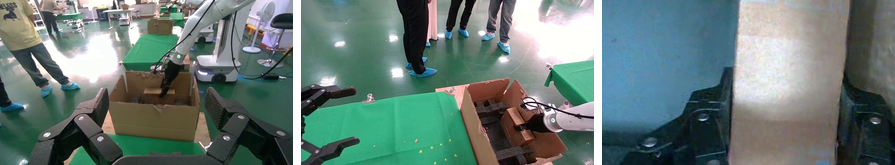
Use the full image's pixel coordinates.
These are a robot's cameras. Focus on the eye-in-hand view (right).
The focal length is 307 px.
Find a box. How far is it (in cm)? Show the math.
Position in the image: (791, 77)
Edge pixels: (735, 53), (844, 62)
Size in the image = sqrt((844 - 735)^2 + (62 - 53)^2) = 109 px
Physical size ≈ 5.0 cm
Distance from the camera = focal length * physical size / size in the image = 307 * 5.0 / 109 = 14.1 cm
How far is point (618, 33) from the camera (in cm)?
27.2
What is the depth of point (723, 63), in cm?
28.7
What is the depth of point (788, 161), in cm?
14.0
